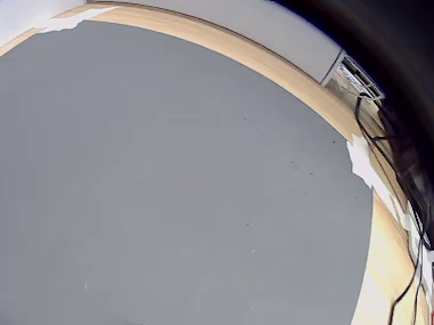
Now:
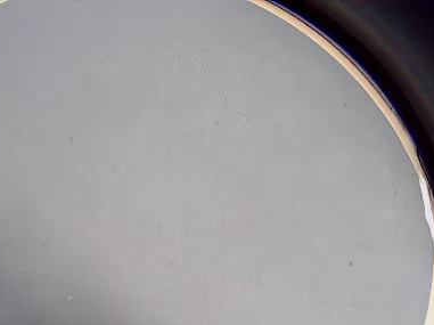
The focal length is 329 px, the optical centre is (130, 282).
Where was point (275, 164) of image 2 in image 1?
[186, 184]
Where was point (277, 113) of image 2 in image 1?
[188, 153]
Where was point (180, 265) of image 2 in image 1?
[144, 243]
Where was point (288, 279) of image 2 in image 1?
[202, 240]
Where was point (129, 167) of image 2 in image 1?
[112, 203]
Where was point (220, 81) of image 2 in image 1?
[153, 143]
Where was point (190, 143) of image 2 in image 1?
[140, 185]
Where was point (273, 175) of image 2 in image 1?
[186, 190]
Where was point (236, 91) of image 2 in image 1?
[162, 147]
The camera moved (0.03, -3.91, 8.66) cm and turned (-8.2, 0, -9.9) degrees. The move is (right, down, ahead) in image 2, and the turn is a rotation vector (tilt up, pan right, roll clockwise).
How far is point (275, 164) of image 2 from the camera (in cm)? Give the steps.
In image 1: (186, 184)
Lens distortion: too large to triangulate
Depth by eye ~ 8.0 cm
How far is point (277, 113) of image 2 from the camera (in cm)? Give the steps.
In image 1: (188, 153)
Lens distortion: too large to triangulate
Depth by eye ~ 8.0 cm
